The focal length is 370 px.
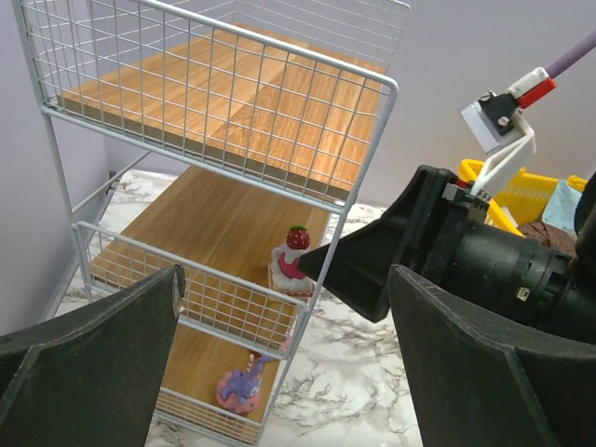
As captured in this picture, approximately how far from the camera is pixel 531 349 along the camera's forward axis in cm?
6.4

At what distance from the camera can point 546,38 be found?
72.3cm

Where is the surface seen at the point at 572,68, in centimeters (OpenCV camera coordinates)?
(57.6, -33.8, 76.5)

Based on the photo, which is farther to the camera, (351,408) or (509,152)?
(351,408)

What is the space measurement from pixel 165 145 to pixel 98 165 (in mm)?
629

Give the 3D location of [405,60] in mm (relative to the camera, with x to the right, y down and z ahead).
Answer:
(213, -338, 735)

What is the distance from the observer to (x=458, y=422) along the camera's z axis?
0.09 metres

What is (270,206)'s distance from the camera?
1.472ft

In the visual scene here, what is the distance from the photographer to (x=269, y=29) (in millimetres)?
437

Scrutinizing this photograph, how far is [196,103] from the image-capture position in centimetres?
24.9

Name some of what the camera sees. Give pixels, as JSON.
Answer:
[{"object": "shelf", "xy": [233, 102]}]

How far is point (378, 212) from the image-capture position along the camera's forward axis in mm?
946

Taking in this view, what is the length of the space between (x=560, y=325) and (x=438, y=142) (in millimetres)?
745

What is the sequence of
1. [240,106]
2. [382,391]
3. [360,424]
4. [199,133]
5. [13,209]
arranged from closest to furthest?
[199,133], [240,106], [13,209], [360,424], [382,391]

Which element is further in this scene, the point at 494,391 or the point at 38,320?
the point at 38,320

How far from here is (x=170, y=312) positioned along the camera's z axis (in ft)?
0.45

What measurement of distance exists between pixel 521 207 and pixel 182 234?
0.75 metres

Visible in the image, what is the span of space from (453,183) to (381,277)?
73mm
